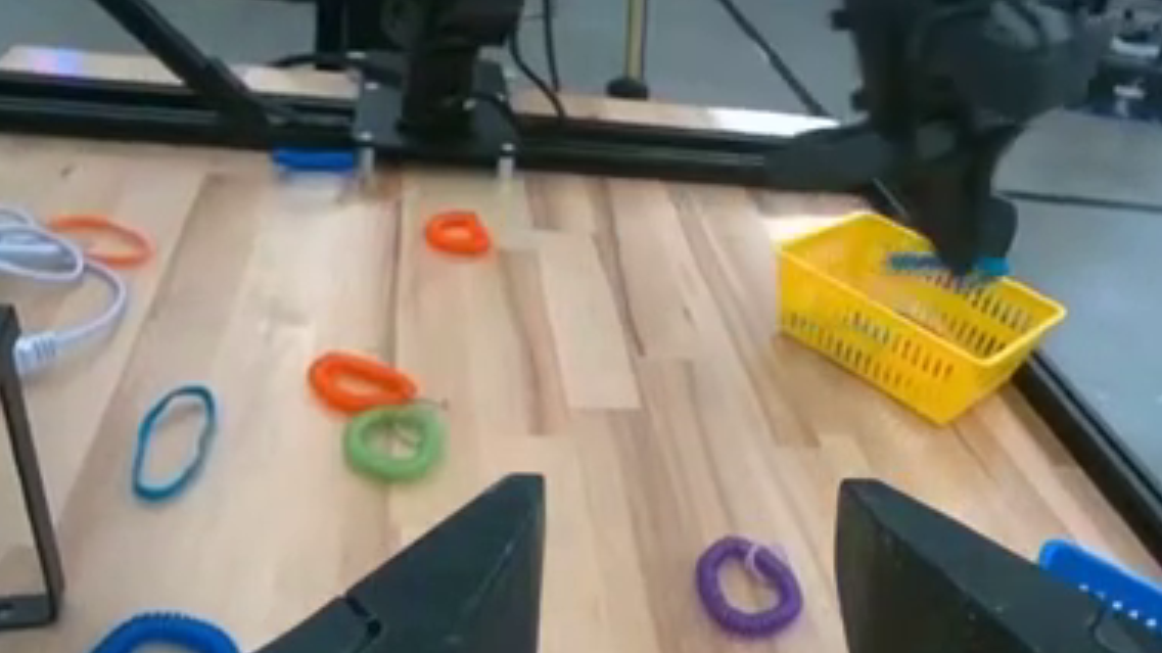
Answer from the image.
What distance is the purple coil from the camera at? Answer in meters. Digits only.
0.426

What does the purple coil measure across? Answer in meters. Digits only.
0.049

